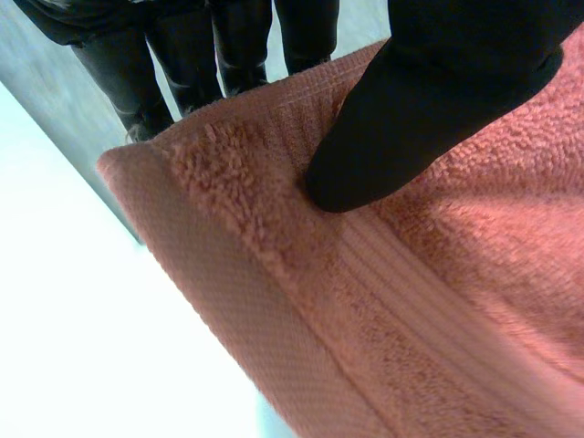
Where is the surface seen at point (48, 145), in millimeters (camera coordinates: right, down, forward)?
(-376, -118, 546)

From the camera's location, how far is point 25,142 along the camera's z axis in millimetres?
504

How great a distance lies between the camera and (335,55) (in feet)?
1.971

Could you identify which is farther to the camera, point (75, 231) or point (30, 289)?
point (75, 231)

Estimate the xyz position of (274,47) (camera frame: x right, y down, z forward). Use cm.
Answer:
(-3.0, -28.2, 57.6)

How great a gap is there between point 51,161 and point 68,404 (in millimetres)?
348

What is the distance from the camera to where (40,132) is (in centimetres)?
54.1

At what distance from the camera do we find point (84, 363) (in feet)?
1.394

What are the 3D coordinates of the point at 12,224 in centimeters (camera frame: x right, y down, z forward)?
(-33.6, 0.3, 42.5)

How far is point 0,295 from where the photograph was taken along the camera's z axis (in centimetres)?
37.5

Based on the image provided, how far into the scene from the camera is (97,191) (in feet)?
2.004

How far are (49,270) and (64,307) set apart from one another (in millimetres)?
50

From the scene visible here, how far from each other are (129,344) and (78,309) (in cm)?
8.0

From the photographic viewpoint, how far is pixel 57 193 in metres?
0.517

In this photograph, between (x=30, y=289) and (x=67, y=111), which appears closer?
(x=30, y=289)

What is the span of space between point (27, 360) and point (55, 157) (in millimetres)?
315

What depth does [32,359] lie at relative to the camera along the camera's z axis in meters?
0.374

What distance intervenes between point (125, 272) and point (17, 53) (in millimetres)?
355

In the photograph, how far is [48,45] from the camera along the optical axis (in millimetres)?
518

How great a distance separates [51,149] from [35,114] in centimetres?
6.1
